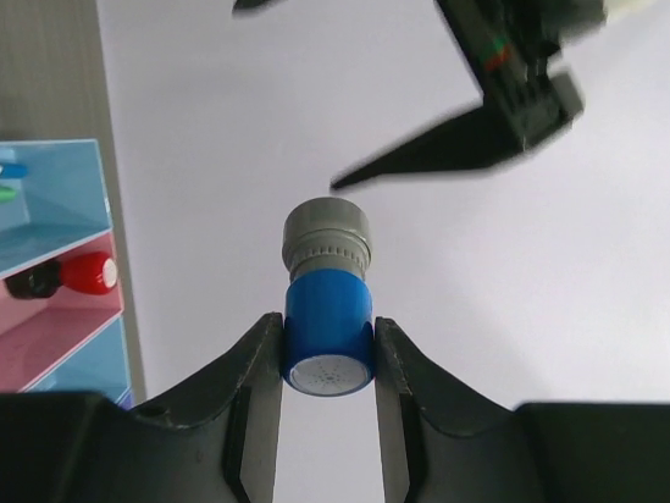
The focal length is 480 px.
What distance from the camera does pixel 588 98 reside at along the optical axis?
53.5 cm

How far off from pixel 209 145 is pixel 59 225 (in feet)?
0.697

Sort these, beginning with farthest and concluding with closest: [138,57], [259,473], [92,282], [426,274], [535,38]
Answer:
[426,274]
[138,57]
[92,282]
[535,38]
[259,473]

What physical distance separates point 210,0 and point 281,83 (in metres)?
0.111

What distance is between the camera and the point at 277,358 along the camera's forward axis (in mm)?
112

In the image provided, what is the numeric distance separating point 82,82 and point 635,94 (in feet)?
1.955

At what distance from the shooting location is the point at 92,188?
1.269 feet

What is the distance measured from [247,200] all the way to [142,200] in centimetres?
12.8

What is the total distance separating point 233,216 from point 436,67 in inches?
11.44

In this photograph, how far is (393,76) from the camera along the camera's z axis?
1.759ft

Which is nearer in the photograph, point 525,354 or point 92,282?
point 92,282

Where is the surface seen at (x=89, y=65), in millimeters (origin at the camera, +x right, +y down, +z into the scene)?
(-257, -194, 503)

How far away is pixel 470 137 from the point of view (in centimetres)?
15.7

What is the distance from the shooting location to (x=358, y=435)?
2.238 ft

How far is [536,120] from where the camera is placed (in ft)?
0.510

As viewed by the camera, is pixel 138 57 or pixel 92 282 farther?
pixel 138 57

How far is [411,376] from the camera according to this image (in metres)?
0.091

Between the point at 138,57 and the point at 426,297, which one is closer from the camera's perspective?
the point at 138,57

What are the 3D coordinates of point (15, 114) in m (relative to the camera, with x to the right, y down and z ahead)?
(-0.259, -0.111, 0.388)

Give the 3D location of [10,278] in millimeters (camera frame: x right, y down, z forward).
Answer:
(-250, 21, 366)

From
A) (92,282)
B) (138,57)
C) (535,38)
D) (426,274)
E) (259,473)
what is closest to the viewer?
(259,473)

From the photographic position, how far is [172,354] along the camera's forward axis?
64.5cm

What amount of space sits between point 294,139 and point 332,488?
1.690ft
